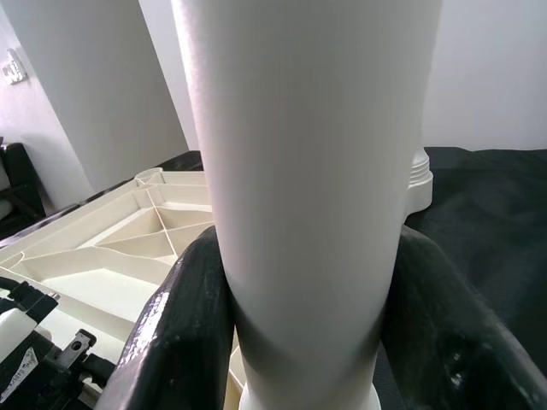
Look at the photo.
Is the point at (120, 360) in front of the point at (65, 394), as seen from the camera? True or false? True.
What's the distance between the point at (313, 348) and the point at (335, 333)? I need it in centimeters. 0.5 cm.
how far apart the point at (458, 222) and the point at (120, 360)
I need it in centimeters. 40.3 cm.
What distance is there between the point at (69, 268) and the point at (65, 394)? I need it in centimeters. 26.1 cm.
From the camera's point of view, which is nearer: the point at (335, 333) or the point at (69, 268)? The point at (335, 333).
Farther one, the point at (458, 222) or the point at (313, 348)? The point at (458, 222).
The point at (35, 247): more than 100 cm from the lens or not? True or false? False.
